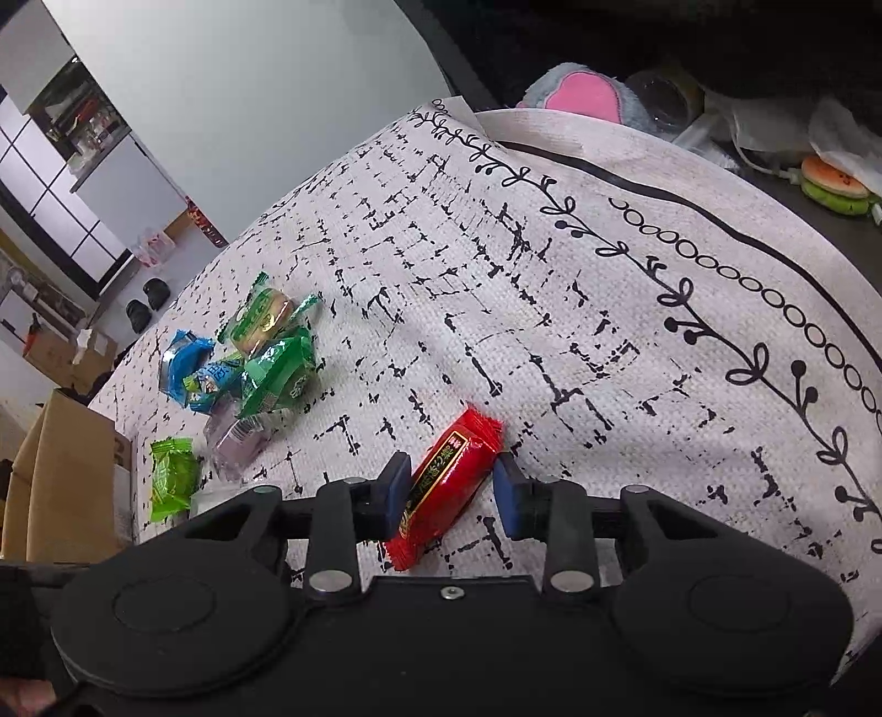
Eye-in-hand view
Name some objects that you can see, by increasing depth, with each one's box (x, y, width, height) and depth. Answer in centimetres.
green snack package: [239, 327, 76, 91]; 20.0 cm
purple snack package: [204, 397, 67, 83]; 20.5 cm
green snack package: [150, 438, 50, 84]; 21.4 cm
blue snack package: [183, 352, 61, 62]; 22.9 cm
cardboard box: [113, 433, 21, 112]; 27.5 cm
blue snack package: [159, 330, 55, 76]; 28.1 cm
black shoe: [126, 299, 26, 35]; 147.5 cm
black shoe: [143, 278, 27, 33]; 150.7 cm
white plastic bag: [132, 229, 43, 39]; 180.5 cm

